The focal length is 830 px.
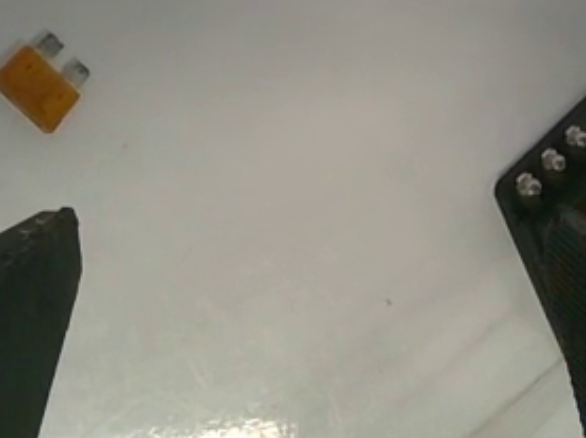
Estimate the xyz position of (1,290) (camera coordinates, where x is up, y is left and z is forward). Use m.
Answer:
(-0.010, 0.043, 0.124)

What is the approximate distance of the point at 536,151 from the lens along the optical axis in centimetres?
29.6

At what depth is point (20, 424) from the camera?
0.432 feet

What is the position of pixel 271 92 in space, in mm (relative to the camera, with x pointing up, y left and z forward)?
(37, 6, 235)

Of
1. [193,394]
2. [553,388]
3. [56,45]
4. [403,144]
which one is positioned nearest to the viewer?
[56,45]

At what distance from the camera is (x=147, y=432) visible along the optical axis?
0.231 metres

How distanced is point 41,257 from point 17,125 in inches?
2.80

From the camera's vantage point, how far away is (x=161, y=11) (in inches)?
8.41

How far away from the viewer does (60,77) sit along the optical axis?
7.91 inches

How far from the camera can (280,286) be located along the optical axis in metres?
0.247

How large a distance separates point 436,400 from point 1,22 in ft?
0.607

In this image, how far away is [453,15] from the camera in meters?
0.268

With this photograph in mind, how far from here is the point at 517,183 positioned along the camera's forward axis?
292mm

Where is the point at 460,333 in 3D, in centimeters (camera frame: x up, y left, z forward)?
(-3.8, -5.7, 28.9)

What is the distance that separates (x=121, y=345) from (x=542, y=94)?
6.79 inches

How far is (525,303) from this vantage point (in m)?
0.305

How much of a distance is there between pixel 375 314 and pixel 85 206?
0.102m

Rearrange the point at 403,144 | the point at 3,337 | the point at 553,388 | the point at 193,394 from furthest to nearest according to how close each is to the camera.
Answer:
1. the point at 553,388
2. the point at 403,144
3. the point at 193,394
4. the point at 3,337

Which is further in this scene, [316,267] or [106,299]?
[316,267]

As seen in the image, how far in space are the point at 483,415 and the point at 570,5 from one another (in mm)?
152

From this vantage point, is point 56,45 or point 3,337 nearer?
point 3,337

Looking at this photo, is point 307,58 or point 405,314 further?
point 405,314

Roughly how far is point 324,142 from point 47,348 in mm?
125
